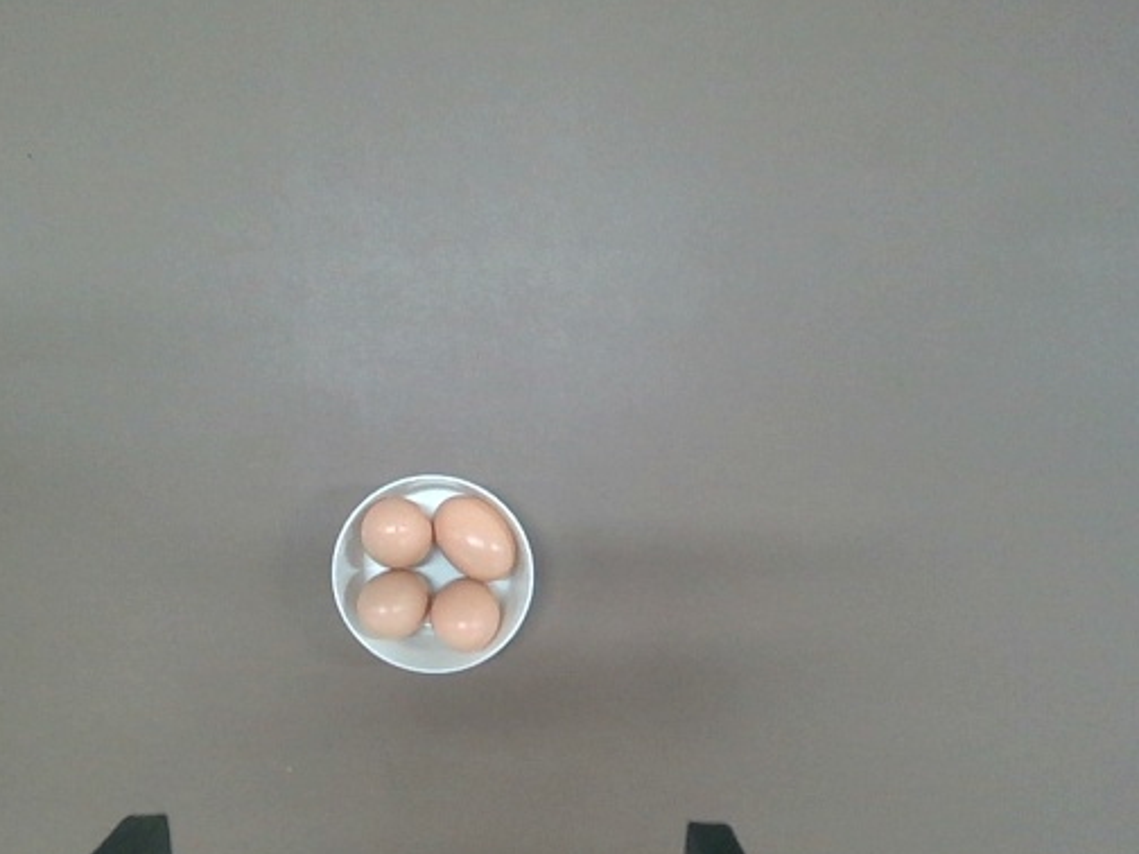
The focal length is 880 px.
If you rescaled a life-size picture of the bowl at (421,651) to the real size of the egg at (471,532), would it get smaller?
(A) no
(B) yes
(B) yes
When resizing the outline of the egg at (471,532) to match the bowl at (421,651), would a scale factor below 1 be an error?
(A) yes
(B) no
(A) yes
